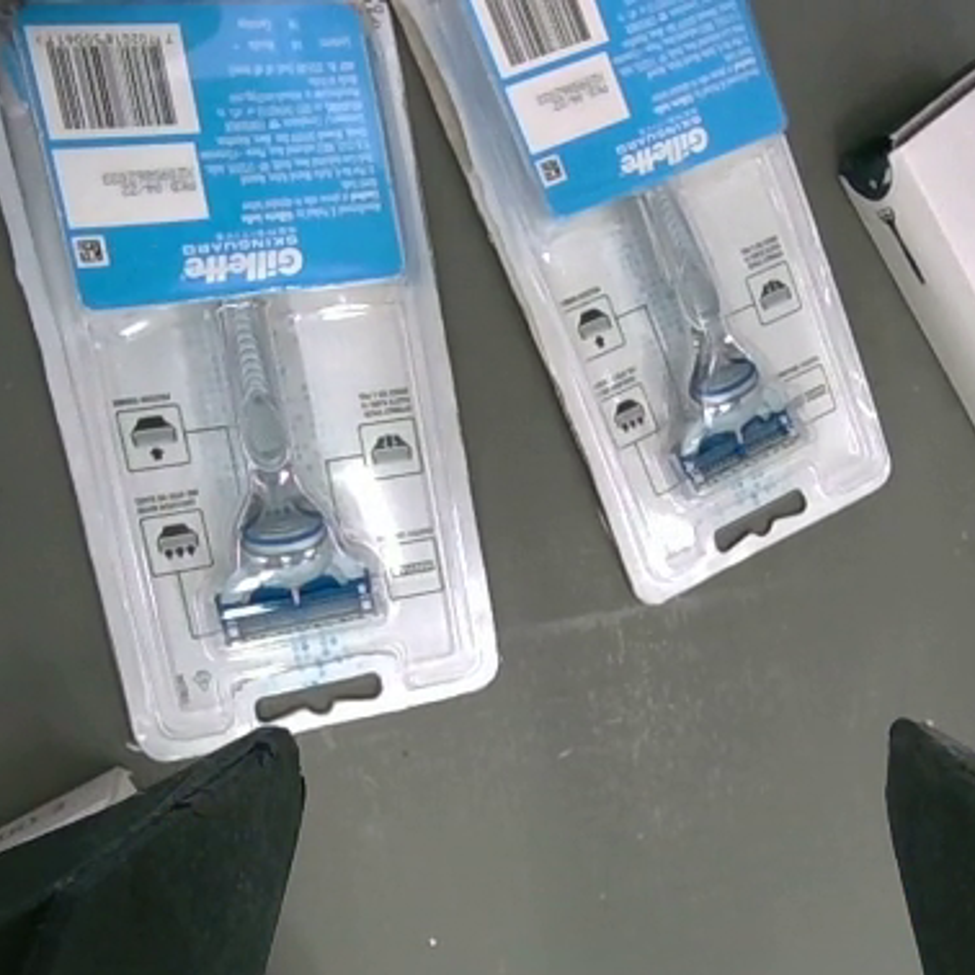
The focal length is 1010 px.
On a centred gripper, which side is a bumper pad against the blister pack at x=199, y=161 least needed, left or right? Answer: right
If you stood behind the camera looking the way it points, which hand would be on the side of the white box at x=973, y=199: left or right? Answer: right
If this photo were rotated 180 degrees, would the white box at x=973, y=199 end up right of centre? Answer: no
Is the pixel column number of the blister pack lower than that of the image's centre column? Answer: yes
